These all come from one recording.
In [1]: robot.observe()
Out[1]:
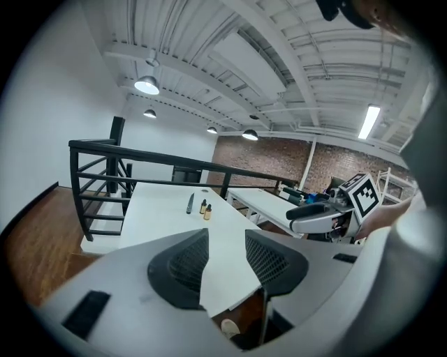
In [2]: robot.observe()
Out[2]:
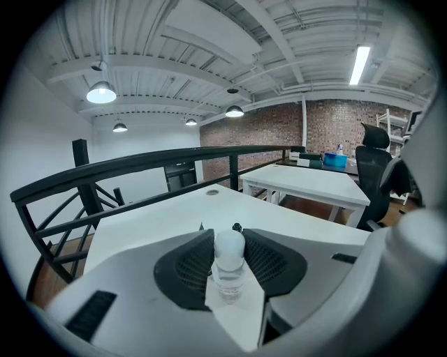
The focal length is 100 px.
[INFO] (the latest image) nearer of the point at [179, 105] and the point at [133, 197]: the point at [179, 105]
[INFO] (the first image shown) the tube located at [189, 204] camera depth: 49.4 centimetres
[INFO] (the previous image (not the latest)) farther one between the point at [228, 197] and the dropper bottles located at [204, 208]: the point at [228, 197]
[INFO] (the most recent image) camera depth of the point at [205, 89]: 295.9 centimetres
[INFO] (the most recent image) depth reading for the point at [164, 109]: 417.1 centimetres
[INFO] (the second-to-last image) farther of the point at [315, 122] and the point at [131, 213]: the point at [315, 122]
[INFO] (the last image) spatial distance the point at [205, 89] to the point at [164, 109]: 254.2 centimetres
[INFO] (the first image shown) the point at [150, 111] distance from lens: 318.6 centimetres
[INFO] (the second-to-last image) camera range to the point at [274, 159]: 394.5 centimetres
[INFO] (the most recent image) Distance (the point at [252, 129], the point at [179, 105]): 300.5 centimetres
